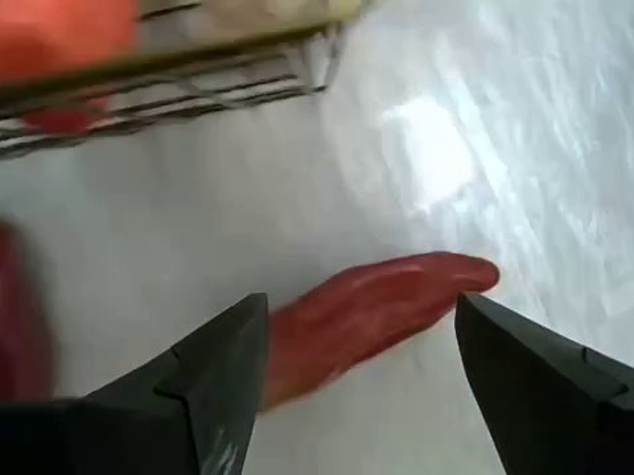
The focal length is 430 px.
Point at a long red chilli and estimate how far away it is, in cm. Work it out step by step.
Pixel: (385, 306)
Endpoints: (344, 271), (386, 349)
Size in pixels = √((386 − 344)² + (349 − 271)²) = 89 px
Actual size ≈ 3.6 cm
Depth = focal length × actual size ÷ size in pixels = 430 × 3.6 ÷ 89 = 17.4 cm
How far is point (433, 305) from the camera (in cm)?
17.3
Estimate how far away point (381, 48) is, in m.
0.200
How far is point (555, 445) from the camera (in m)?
0.068
